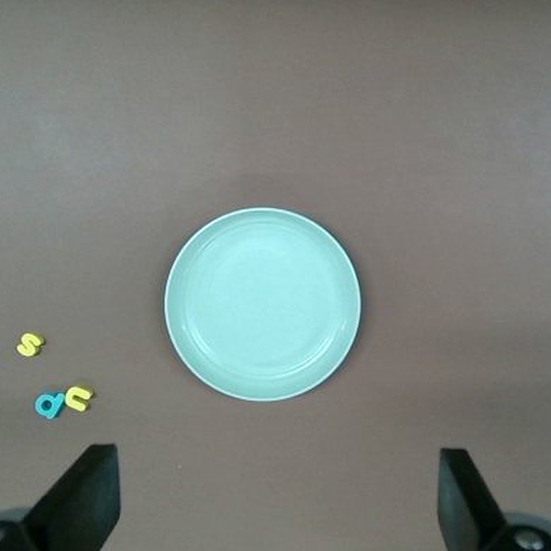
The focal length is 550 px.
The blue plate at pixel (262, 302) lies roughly 41 centimeters from the fingertips.
